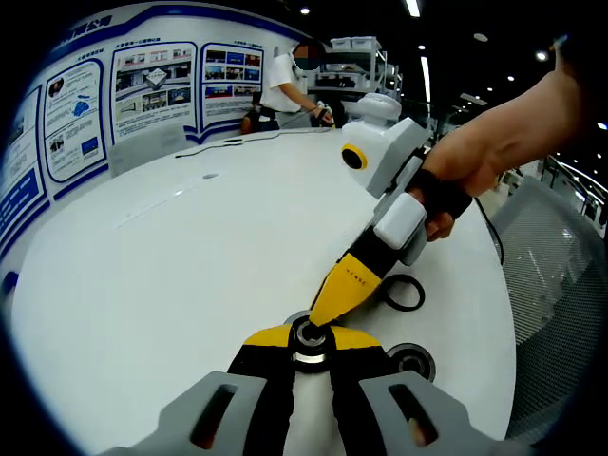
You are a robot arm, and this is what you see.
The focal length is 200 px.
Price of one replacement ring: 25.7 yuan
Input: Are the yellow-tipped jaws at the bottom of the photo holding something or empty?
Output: Holding something.
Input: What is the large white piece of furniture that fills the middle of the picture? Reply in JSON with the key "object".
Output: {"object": "table"}
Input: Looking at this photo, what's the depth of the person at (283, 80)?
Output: 107.1 cm.
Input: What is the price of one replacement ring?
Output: 25.7 yuan
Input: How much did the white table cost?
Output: Can't tell from the photo.
